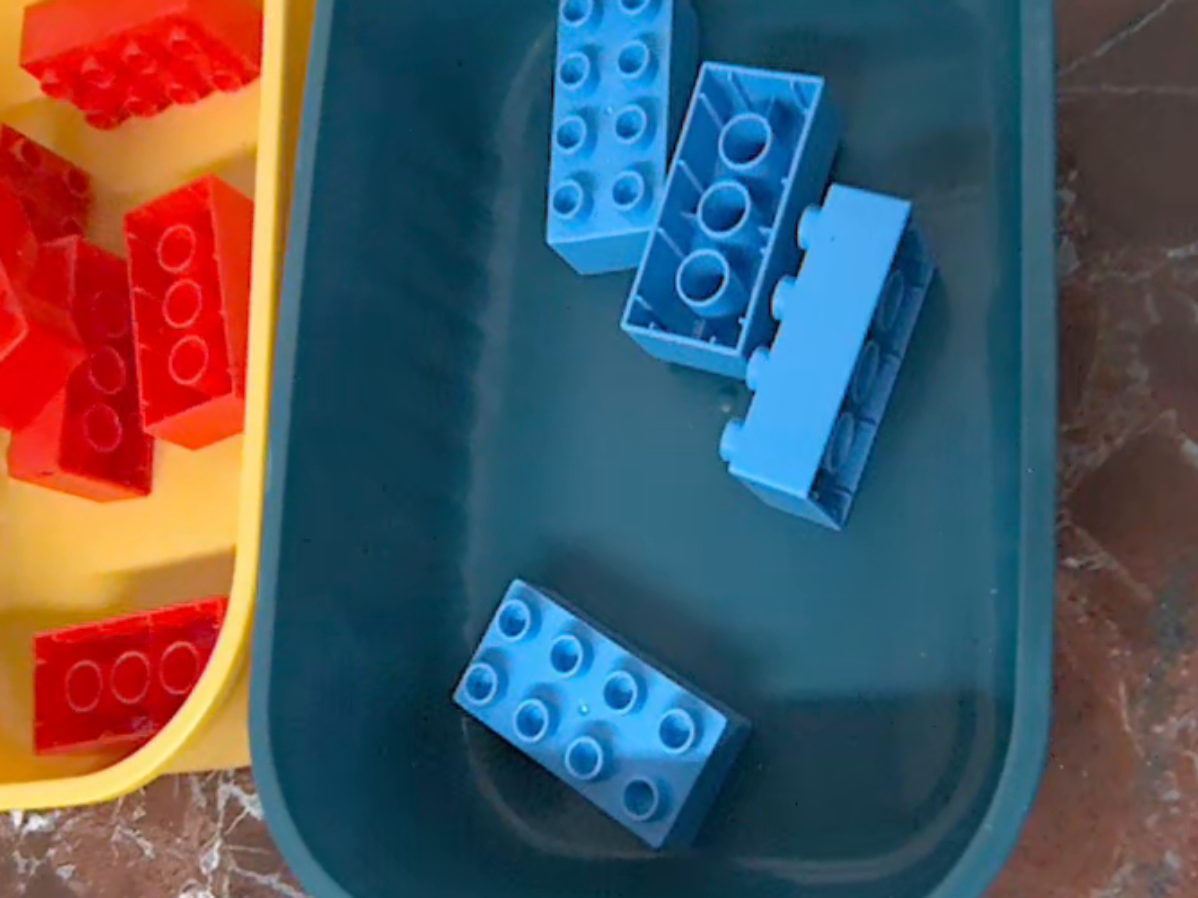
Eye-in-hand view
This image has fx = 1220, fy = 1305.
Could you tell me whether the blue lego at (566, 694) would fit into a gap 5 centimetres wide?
Yes.
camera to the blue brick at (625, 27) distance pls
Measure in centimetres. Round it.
30
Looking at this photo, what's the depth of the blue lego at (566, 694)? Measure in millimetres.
283
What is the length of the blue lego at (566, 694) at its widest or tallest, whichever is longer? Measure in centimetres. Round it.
7
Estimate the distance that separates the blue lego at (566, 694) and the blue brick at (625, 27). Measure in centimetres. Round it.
16
